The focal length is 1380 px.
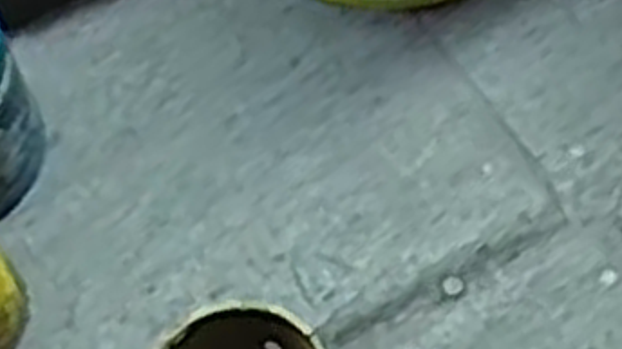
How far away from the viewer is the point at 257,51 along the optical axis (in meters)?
0.686

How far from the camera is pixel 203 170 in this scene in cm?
65.1

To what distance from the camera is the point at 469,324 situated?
1.967 ft

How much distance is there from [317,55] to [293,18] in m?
0.027

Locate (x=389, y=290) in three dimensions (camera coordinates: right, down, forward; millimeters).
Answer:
(35, 51, 610)

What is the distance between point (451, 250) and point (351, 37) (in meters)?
0.132

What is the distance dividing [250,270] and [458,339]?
9.7cm

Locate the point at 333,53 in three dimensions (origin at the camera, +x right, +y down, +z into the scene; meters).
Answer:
(0.011, -0.060, 0.685)

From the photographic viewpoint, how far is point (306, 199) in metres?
0.635

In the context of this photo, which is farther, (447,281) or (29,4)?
(29,4)

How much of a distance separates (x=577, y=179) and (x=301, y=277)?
0.445 ft

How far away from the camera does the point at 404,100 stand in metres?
0.663

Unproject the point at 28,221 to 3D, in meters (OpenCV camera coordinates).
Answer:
(-0.131, 0.022, 0.645)

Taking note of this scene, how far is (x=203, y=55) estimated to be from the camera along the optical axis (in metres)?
0.689

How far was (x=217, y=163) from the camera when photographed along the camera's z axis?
65.2cm

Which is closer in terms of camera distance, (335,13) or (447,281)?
(447,281)

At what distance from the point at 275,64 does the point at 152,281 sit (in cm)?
12.9

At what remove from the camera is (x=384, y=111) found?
660 millimetres

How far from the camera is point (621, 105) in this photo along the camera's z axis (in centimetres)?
65.2

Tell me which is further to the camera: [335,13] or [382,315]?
[335,13]

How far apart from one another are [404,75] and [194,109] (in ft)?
0.340
